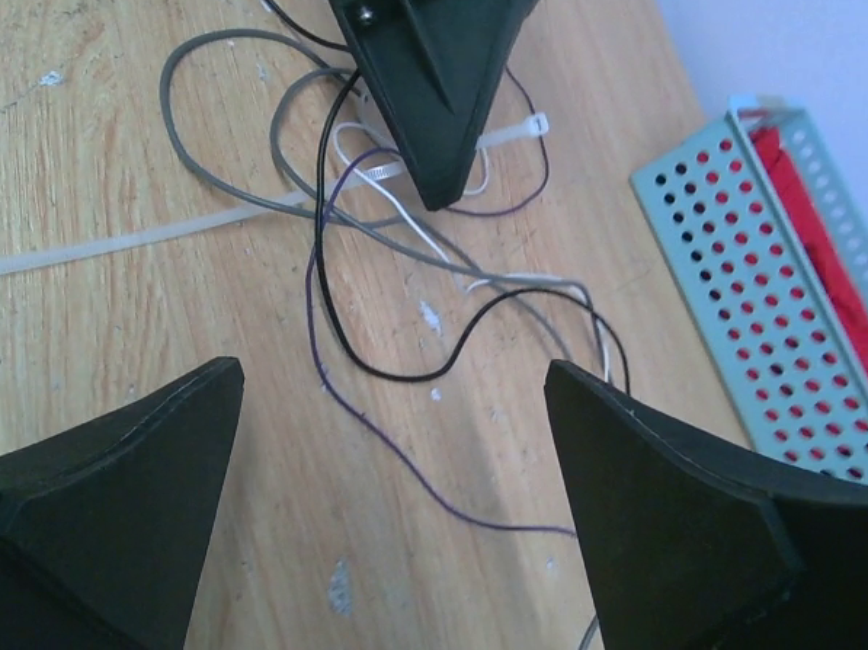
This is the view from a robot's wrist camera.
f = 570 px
* **axial distance tip to the light-blue basket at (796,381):** 12cm.
* **lateral correction for the light-blue basket:** Right 26cm.
